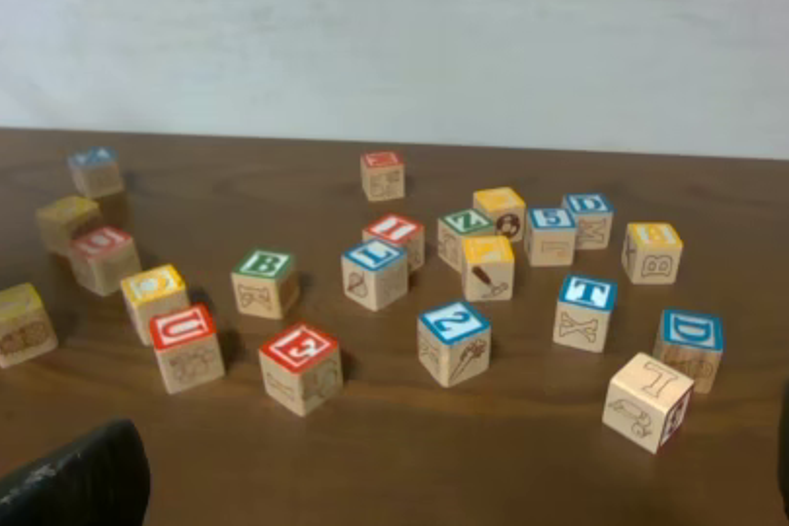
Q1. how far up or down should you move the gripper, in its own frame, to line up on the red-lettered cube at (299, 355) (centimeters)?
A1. 10.9 down

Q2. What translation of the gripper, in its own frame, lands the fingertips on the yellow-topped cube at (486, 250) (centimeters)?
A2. 1.7 right; 9.8 down; 29.0 forward

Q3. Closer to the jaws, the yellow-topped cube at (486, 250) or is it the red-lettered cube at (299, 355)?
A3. red-lettered cube

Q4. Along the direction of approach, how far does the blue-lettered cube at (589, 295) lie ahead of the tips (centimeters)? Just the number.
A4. 24.5

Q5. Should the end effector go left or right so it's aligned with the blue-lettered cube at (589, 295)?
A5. right

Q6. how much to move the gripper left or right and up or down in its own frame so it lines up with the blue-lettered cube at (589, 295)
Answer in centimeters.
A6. 7.4 right; 10.5 down

